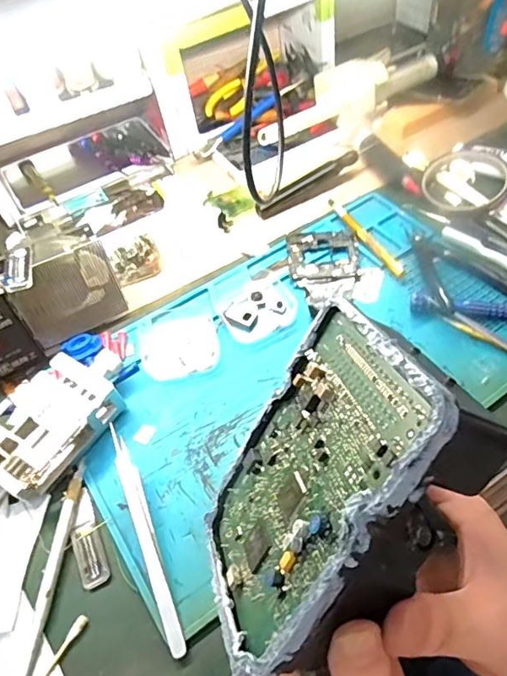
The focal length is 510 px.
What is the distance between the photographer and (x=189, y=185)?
0.586 m

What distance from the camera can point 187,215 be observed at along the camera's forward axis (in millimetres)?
556

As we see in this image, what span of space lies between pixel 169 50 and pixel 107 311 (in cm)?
29.0

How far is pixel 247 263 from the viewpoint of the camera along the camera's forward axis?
0.491 meters

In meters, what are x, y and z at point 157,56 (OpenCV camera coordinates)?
(-0.099, -0.290, 0.552)

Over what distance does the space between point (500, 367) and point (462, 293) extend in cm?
8.4

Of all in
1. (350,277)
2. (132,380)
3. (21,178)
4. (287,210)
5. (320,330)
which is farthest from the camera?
(21,178)

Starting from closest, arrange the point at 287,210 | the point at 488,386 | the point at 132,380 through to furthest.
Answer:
the point at 488,386 → the point at 132,380 → the point at 287,210

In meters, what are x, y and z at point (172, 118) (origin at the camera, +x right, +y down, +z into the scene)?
(-0.089, -0.244, 0.589)

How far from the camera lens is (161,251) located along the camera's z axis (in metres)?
0.527

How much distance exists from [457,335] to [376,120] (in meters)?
0.338

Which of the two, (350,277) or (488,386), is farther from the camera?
(350,277)

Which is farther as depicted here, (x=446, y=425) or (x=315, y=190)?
(x=315, y=190)

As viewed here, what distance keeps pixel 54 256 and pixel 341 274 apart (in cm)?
24.1

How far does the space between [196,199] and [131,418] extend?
27.5 centimetres

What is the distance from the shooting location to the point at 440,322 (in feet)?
1.379

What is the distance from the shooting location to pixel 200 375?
420 mm

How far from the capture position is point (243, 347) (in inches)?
16.92

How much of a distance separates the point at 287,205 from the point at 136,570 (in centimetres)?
38.1

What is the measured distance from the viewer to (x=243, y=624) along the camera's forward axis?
21.0 cm

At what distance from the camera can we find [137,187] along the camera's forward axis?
1.955ft

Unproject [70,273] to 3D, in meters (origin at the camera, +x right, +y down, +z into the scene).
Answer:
(-0.150, -0.053, 0.433)

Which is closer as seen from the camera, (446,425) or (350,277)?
(446,425)
